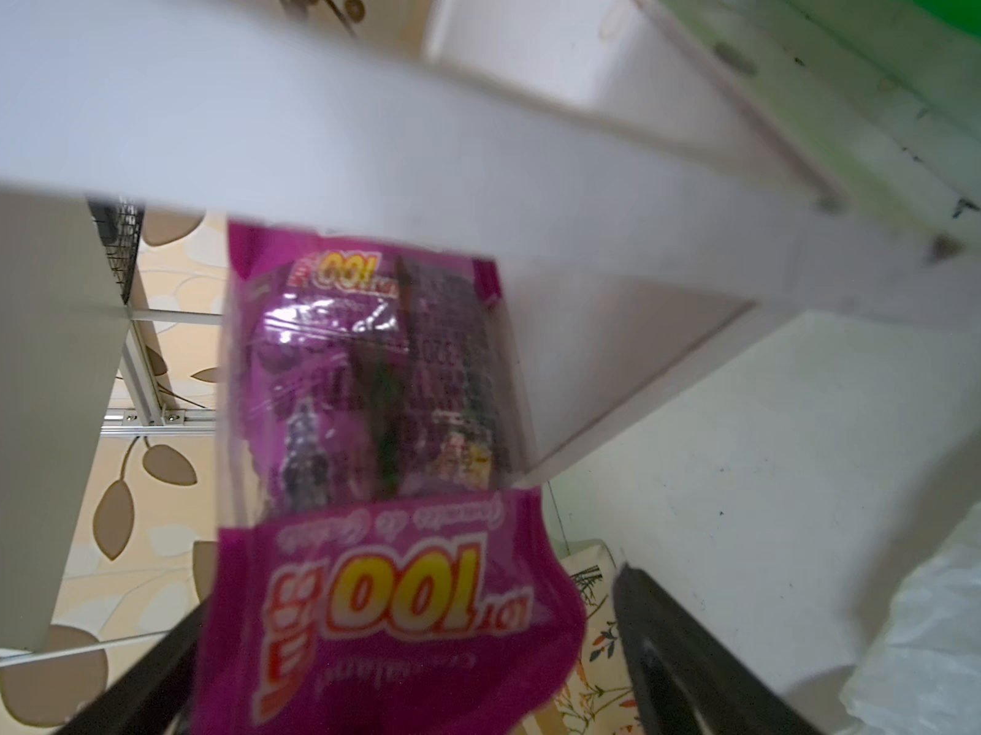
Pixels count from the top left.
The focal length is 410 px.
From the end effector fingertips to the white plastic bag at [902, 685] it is 165 mm.
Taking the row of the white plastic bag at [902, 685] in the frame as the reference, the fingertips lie above it.
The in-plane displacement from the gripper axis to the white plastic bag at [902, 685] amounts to 152 mm right and 62 mm down.
